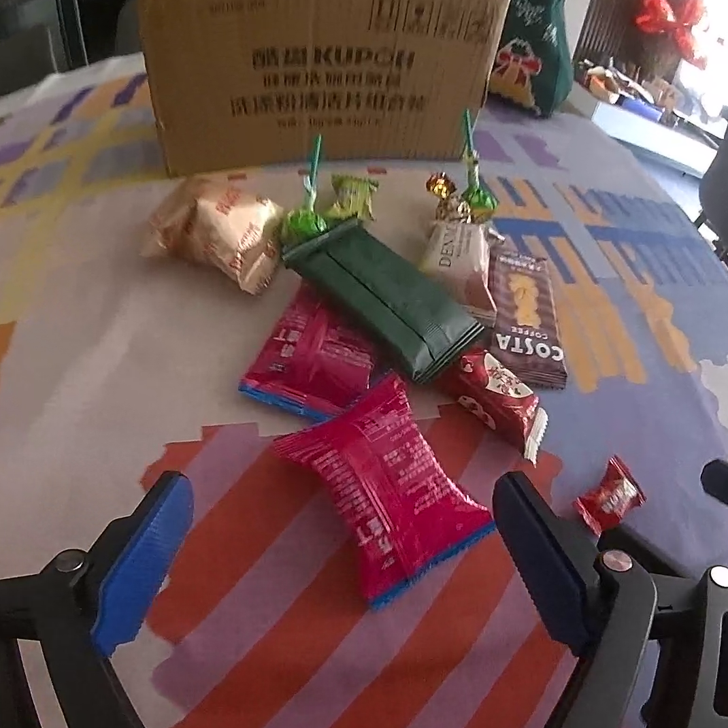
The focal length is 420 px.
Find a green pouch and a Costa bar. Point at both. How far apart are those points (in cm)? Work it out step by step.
Green pouch: pixel (390, 301), depth ≈ 17.8 cm
Costa bar: pixel (526, 322), depth ≈ 19.8 cm
Gap across the image ≈ 7.3 cm
Depth gap = 19.8 − 17.8 = 2.0 cm
Distance = √(gap across the image² + depth gap²) = √(7.3² + 2.0²) = 7.6 cm
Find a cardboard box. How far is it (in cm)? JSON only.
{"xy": [325, 60], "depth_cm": 20.7}
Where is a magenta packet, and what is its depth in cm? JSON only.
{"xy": [390, 492], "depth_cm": 13.3}
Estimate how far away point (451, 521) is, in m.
0.138
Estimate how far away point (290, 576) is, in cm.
13.7
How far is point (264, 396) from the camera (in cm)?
16.9
